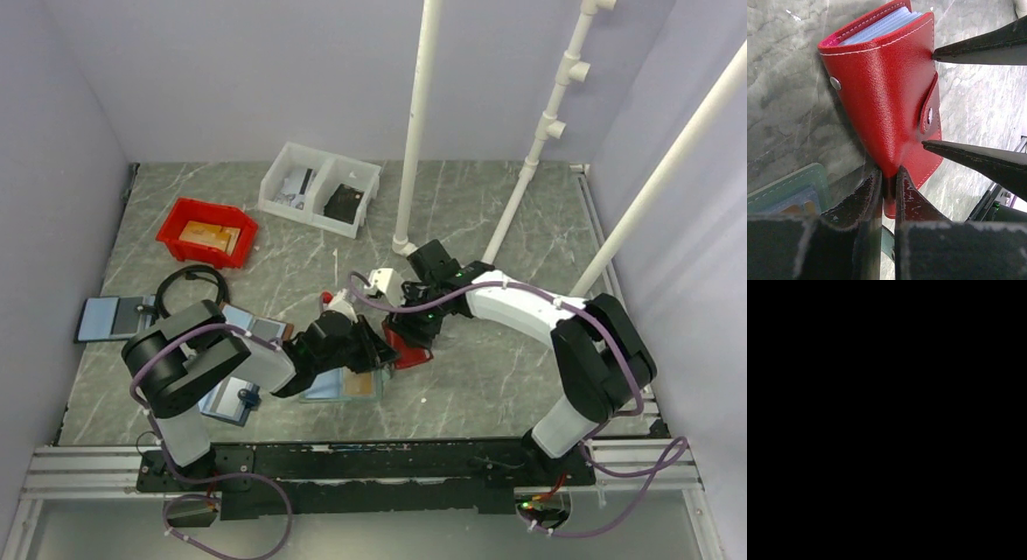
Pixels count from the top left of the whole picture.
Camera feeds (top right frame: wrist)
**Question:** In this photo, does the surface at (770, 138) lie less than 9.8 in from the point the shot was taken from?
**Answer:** yes

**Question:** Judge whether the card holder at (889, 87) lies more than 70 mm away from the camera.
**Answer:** yes

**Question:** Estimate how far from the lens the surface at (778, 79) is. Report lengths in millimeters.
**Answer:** Somewhere near 108 mm.

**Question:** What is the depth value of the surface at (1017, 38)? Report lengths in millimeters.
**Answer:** The camera is 102 mm from the surface at (1017, 38).

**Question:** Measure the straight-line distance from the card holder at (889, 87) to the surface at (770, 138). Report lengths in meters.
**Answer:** Around 0.056 m, point to point.

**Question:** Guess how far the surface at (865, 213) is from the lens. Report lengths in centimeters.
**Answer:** About 8.0 cm.

